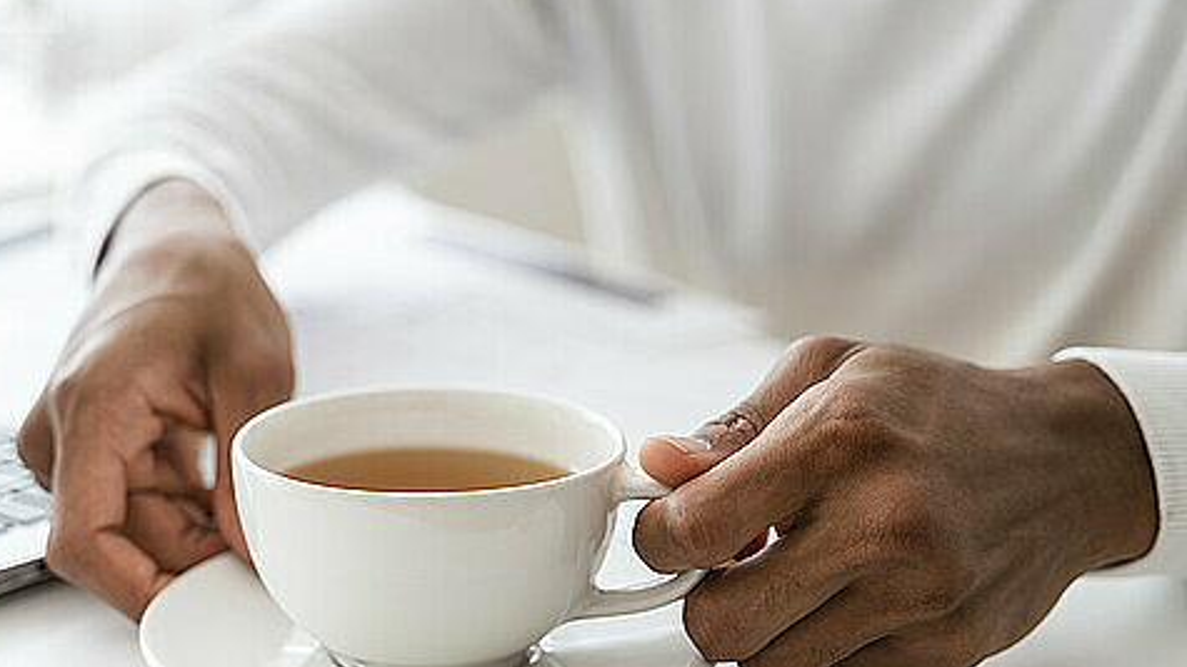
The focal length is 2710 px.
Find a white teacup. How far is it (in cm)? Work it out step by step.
Location: (438, 540)
Opposite edges: (243, 520), (698, 570)
Size in pixels = sqrt((698 - 243)^2 + (570 - 520)^2) = 458 px
True size: about 12.3 cm
Depth = focal length * true size / size in pixels = 2710 * 12.3 / 458 = 72.8 cm
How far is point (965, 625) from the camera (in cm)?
74.7
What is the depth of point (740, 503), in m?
0.725
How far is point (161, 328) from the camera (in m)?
0.872
